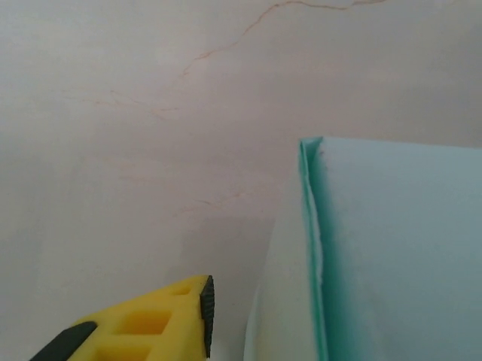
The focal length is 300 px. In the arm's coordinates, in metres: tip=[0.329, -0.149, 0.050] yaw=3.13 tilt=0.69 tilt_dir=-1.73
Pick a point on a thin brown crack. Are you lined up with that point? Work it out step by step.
Thin brown crack: at (266, 13)
Where the gripper would land if lowered vertically: (236, 280)
Offset right in the picture ≈ 0.016 m
Offset up in the picture ≈ 0.134 m
Picture right, in the arm's axes = (cos(yaw), sin(yaw)) = (cos(3.13), sin(3.13)) = (-1.000, 0.012)
Picture up, in the arm's axes = (-sin(yaw), cos(yaw)) = (-0.012, -1.000)
Move = offset right × picture right + offset up × picture up = 0.016 × (-1.000, 0.012) + 0.134 × (-0.012, -1.000) = (-0.018, -0.134) m
Target = tip + move = (0.329, -0.149) + (-0.018, -0.134) = (0.311, -0.283) m
Distance to move = √((-0.018)² + (-0.134)²) = 0.135 m
Lined up (within 0.02 m)? 0.135 ≥ 0.02, so no
